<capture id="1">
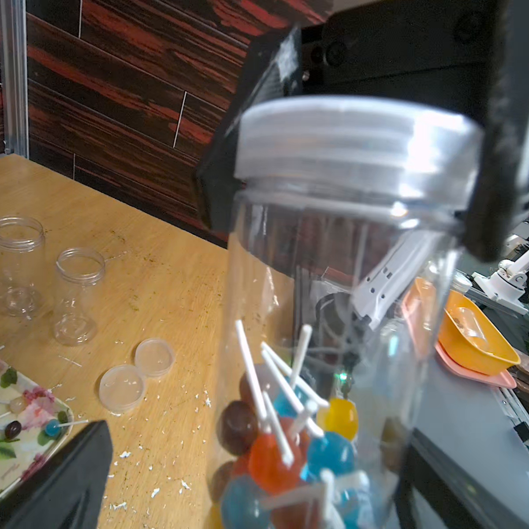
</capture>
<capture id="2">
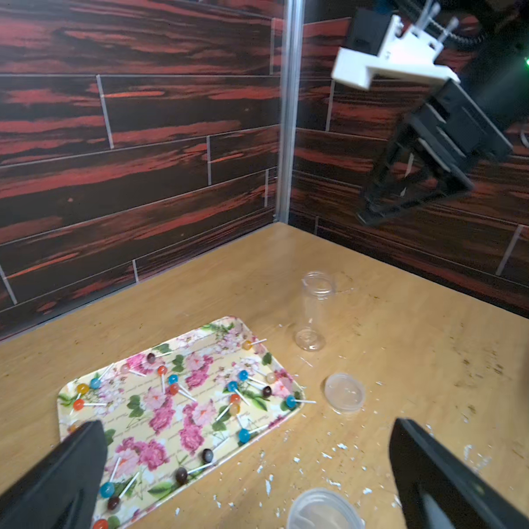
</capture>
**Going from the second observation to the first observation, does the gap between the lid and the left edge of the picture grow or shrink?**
shrink

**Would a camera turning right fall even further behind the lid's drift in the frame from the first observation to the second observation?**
no

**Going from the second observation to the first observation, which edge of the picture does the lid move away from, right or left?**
right

